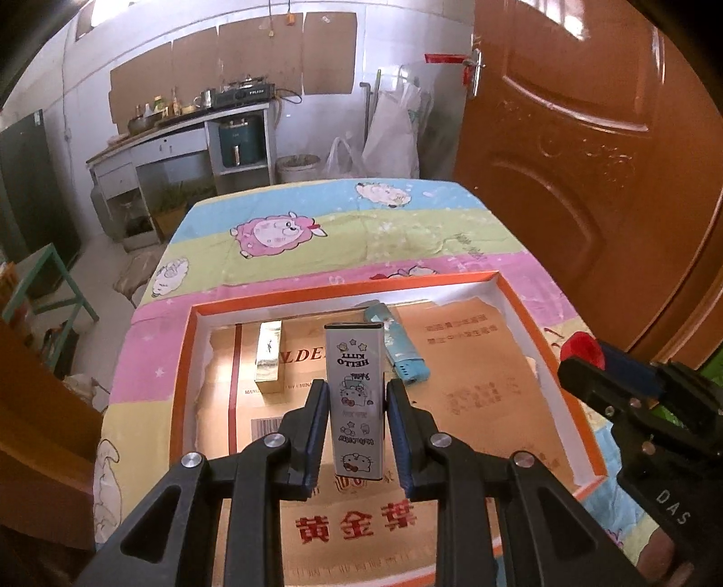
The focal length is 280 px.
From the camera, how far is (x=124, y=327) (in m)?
1.022

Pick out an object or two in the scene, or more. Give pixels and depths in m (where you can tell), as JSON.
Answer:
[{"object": "sheep-pattern cloth", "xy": [339, 226], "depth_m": 0.363}, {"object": "orange-rimmed tray", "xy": [344, 289], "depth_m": 0.240}, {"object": "tall silver Hello Kitty box", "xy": [355, 393], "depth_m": 0.117}, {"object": "brown door", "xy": [588, 158]}, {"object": "cap", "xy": [583, 350], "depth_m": 0.116}, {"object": "blue lighter", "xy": [398, 350], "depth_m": 0.213}]

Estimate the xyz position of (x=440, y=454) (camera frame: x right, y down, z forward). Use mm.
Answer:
(24, 41, 72)

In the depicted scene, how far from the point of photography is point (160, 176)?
1.299 metres

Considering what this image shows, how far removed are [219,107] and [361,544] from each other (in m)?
1.622

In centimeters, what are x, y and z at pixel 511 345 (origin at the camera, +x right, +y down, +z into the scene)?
(14.2, 2.8, 23.1)

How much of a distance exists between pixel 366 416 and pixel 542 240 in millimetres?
695

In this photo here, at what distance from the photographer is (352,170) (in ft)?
3.640

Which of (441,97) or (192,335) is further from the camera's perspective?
(441,97)

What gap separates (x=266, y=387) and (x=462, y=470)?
16.1 centimetres

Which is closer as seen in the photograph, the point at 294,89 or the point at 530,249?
the point at 530,249

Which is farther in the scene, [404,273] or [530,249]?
[530,249]

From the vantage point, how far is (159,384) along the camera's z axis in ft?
0.634

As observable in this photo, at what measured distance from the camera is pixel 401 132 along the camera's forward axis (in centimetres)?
108.6

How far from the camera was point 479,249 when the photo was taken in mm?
349

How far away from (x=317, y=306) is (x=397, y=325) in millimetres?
72

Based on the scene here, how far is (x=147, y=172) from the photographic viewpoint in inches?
45.31

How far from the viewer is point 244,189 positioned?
145.4cm
